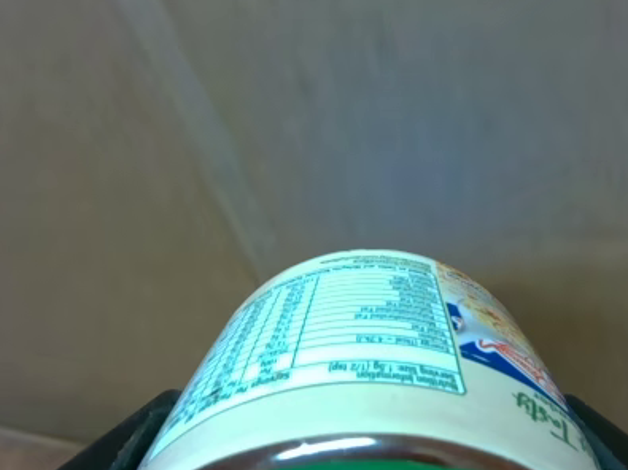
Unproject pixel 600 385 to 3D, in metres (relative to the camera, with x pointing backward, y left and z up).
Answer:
(-0.169, -0.100, -0.053)

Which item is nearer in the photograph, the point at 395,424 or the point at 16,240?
the point at 395,424

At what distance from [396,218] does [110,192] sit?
0.11 meters

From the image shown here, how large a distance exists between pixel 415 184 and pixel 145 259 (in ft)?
0.39

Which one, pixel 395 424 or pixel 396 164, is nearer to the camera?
pixel 395 424

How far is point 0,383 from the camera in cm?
34.9

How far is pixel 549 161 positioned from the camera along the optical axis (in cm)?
13.4

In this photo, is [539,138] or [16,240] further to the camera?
[16,240]

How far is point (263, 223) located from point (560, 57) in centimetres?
10.8

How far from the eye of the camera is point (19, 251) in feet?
0.82

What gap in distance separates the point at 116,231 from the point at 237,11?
10.9cm

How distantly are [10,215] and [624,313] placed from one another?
0.801 feet

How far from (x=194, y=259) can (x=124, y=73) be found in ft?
0.24

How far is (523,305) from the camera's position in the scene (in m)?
0.16

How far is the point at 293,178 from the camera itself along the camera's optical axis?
168mm

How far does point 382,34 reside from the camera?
0.433 ft

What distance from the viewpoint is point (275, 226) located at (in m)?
0.18

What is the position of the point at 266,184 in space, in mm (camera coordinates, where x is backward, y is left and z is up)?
(-174, 15, 17)

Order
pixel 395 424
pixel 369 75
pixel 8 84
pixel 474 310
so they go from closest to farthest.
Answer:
pixel 395 424 → pixel 474 310 → pixel 369 75 → pixel 8 84

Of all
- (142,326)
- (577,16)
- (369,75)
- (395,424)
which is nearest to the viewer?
(395,424)

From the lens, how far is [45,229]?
0.23m

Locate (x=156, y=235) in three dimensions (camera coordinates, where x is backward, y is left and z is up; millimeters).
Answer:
(-207, 60, 0)

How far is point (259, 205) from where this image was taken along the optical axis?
0.589 ft
